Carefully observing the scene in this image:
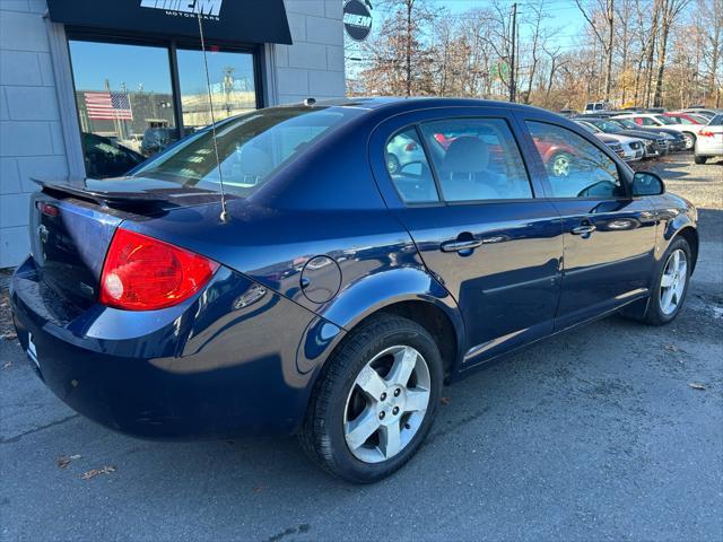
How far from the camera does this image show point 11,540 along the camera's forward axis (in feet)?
7.18

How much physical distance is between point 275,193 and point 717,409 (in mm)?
2833

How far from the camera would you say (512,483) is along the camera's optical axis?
2559 millimetres

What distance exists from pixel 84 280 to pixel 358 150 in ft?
4.01

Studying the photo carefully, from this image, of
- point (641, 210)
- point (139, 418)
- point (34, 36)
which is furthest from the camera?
point (34, 36)

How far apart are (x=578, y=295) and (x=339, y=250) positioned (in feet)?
6.14

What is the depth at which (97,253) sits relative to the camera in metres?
2.07

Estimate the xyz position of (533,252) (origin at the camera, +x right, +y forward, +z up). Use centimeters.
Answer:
(93, 300, 10)

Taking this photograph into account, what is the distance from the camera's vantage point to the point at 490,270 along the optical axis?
279 cm

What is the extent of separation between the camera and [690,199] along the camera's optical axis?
37.2 feet

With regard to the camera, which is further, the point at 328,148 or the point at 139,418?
the point at 328,148

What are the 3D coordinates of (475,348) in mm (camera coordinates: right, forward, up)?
(584, 2875, -398)

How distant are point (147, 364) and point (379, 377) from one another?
0.99 meters

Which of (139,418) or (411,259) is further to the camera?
(411,259)

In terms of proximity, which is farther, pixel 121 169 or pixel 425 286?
pixel 121 169

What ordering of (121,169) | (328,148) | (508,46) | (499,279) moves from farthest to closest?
1. (508,46)
2. (121,169)
3. (499,279)
4. (328,148)

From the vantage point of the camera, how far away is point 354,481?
2.46 meters

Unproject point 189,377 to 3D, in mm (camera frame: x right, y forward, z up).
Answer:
(-600, 1945, -372)

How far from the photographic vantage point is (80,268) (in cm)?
215

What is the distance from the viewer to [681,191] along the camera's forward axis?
12680 millimetres

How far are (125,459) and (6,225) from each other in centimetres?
447

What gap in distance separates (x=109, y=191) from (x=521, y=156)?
7.08 feet

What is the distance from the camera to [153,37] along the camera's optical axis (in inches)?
268
